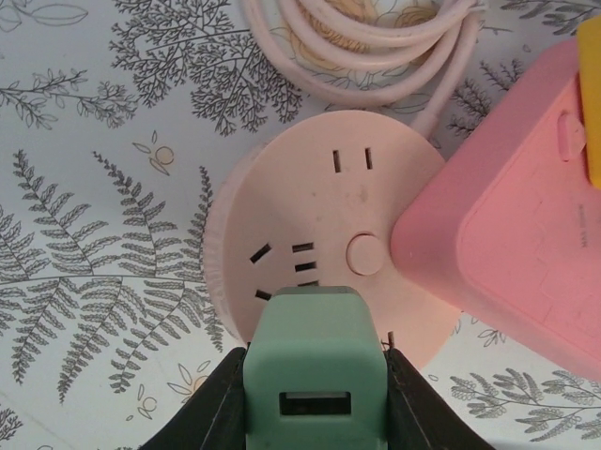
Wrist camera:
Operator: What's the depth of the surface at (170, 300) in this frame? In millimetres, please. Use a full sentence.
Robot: As far as I can tell, the surface at (170, 300) is 172 mm from the camera.
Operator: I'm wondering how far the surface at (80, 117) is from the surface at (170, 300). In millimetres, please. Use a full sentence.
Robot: Taking depth into account, the surface at (170, 300) and the surface at (80, 117) are 83 mm apart.
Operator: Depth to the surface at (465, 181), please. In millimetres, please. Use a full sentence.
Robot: Looking through the camera, the surface at (465, 181) is about 134 mm away.
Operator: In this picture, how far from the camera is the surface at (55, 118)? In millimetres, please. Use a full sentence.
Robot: In camera coordinates, the surface at (55, 118) has a depth of 163 mm.
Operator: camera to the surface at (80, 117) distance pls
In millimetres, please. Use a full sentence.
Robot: The depth of the surface at (80, 117) is 164 mm.
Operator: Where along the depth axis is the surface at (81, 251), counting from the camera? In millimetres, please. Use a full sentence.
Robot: The estimated depth of the surface at (81, 251) from the camera is 167 mm.
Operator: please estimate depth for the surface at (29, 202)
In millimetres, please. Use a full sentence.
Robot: From where the picture was taken, the surface at (29, 202) is about 163 mm away.
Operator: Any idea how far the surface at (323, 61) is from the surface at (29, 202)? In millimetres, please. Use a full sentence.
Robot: The surface at (323, 61) and the surface at (29, 202) sit about 134 mm from each other.
